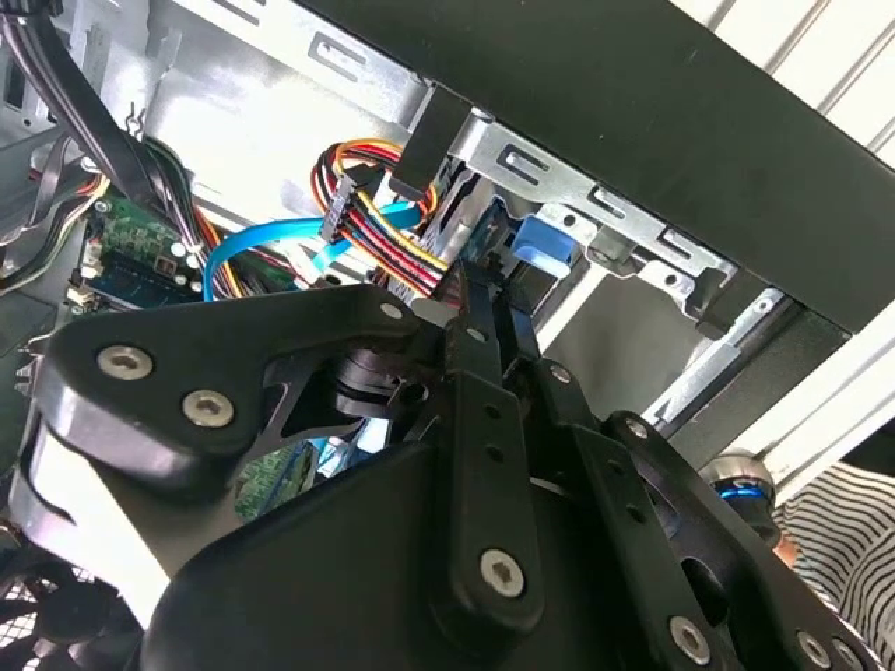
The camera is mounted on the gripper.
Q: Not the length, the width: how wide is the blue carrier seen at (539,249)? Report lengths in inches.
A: 0.5 in
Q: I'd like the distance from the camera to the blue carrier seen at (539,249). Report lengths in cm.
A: 14.9 cm
